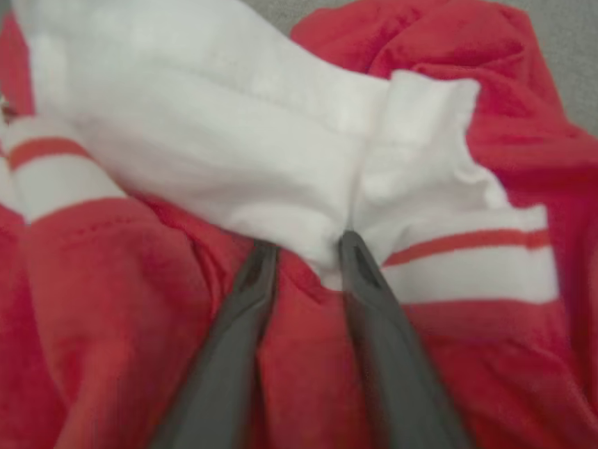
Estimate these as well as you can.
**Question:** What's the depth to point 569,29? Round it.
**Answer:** 13 centimeters

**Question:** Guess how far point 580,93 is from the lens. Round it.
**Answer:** 12 centimeters

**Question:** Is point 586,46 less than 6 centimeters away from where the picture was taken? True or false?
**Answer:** False

